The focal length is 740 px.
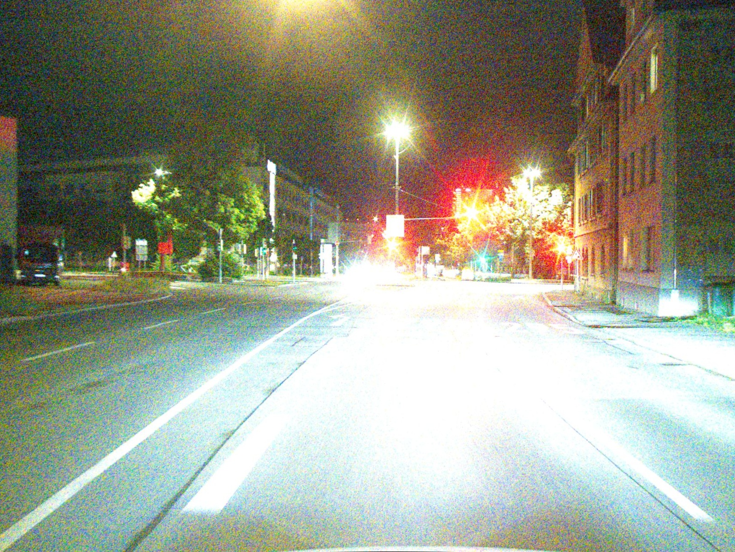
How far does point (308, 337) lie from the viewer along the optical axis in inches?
662

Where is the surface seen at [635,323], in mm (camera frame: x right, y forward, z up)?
(8216, 22561, -1377)

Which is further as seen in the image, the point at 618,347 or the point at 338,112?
the point at 338,112

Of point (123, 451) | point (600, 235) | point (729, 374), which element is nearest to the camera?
point (123, 451)

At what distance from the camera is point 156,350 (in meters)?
13.5

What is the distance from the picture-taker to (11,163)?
55.8m

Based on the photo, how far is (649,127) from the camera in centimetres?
2778

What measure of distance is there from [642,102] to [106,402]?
26294mm

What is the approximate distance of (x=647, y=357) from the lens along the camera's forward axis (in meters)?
14.0

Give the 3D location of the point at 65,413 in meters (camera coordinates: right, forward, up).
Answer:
(-3.15, 7.84, -1.36)

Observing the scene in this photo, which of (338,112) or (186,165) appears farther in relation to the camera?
(186,165)

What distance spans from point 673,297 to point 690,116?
5994 millimetres

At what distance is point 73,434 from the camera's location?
6831mm

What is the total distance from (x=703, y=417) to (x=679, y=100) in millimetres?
19980

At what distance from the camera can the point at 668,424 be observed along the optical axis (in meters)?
7.69

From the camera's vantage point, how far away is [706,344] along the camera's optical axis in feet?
49.8

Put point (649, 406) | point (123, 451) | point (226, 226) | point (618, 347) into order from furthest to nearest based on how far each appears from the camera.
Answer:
point (226, 226), point (618, 347), point (649, 406), point (123, 451)

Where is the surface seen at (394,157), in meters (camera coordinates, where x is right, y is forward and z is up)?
(2.33, 63.61, 9.73)

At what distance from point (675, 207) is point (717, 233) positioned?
5.86 feet

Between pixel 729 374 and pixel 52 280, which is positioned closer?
pixel 729 374

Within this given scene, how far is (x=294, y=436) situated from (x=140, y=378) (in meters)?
4.12

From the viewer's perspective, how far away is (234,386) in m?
9.64

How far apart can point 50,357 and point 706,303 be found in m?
21.3
